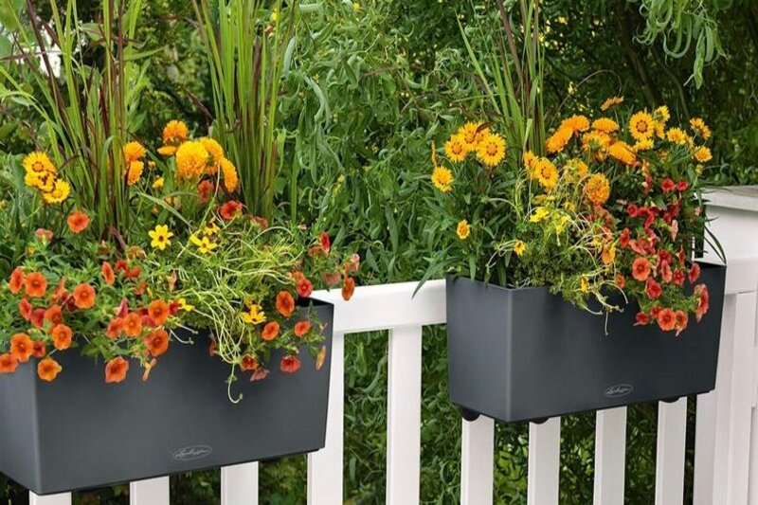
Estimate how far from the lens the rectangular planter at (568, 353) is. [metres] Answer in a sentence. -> The rectangular planter at (568, 353) has a depth from the camera of 2.95 meters.
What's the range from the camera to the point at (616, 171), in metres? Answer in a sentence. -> The photo places the point at (616, 171) at a depth of 3.00 meters.
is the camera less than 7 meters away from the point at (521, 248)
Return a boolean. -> true
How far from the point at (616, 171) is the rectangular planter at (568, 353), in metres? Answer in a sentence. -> The distance separating the rectangular planter at (568, 353) and the point at (616, 171) is roughly 0.29 meters.
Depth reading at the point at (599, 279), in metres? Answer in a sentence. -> From the look of it, the point at (599, 279) is 2.90 meters from the camera.
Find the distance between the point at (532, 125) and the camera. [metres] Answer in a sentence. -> From where the picture was taken, the point at (532, 125) is about 2.99 meters away.
